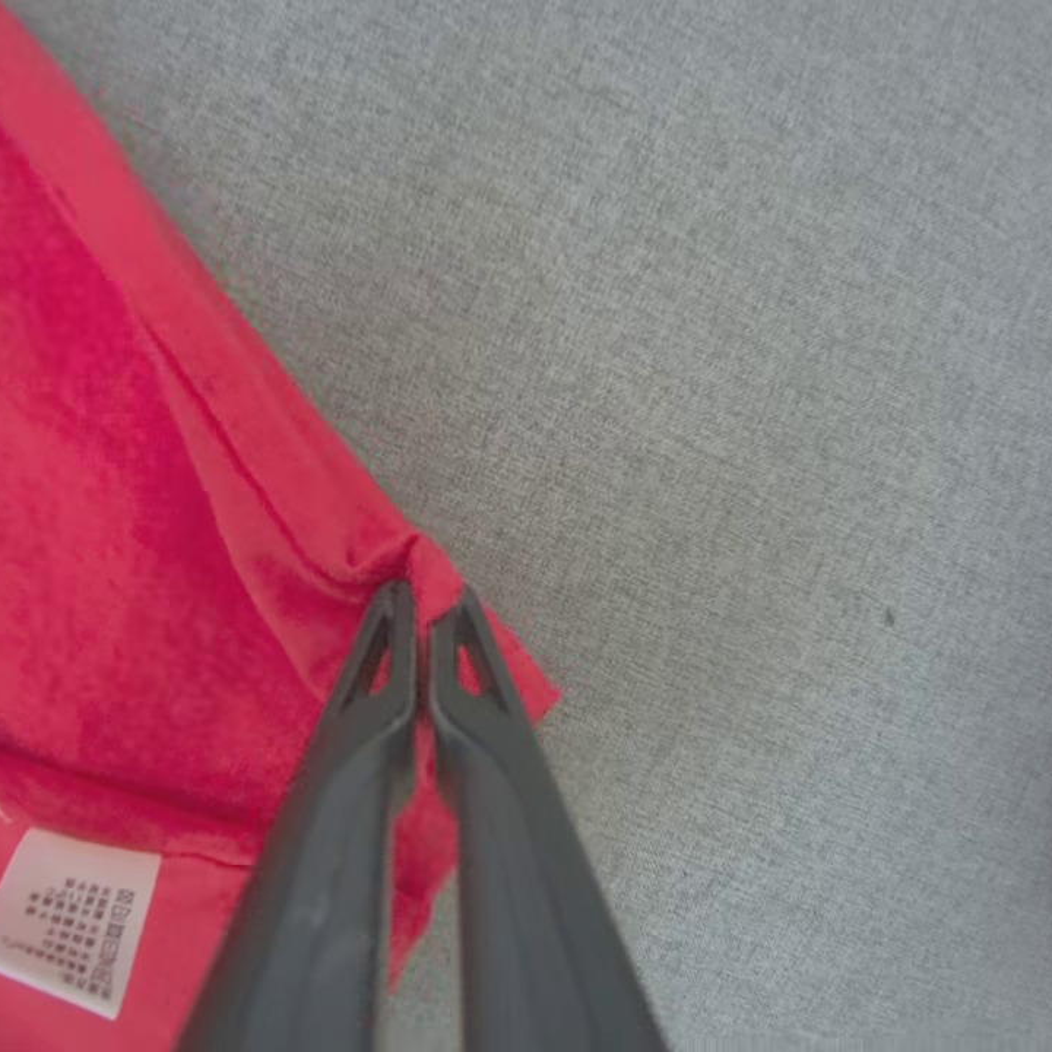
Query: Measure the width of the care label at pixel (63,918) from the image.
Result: Probably around 2.5 centimeters.
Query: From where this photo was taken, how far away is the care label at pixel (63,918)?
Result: Maybe 11.8 centimeters.
